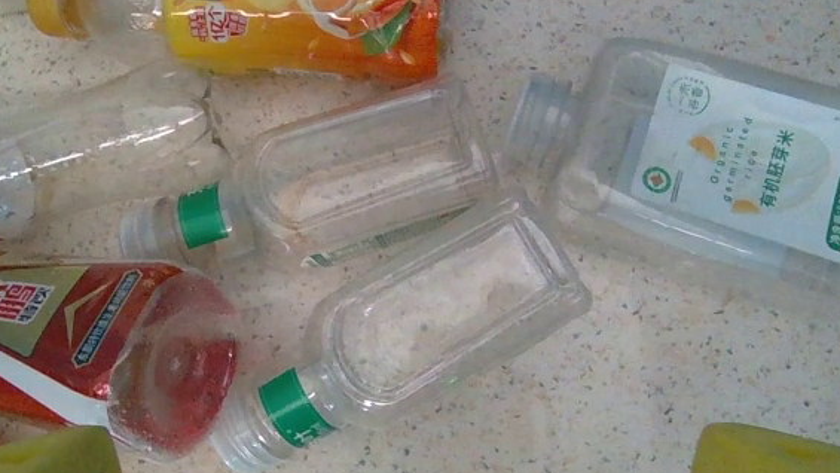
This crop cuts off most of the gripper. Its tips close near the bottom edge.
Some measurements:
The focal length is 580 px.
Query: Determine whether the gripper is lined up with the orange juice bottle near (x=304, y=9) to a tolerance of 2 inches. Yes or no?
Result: no
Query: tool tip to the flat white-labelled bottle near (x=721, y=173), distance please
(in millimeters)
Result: The flat white-labelled bottle near (x=721, y=173) is 195 millimeters away.
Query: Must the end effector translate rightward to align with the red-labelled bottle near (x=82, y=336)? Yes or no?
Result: no
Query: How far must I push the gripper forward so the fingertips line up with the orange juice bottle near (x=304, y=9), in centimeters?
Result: 19.9 centimeters in the pointing direction.
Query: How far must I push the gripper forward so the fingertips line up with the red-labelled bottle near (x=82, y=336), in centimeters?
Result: Still 9.2 centimeters.
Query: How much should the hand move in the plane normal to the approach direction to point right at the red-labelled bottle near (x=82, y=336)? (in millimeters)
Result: To line the gripper up with the red-labelled bottle near (x=82, y=336) in its own frame, it should move 107 millimeters left and 44 millimeters down.
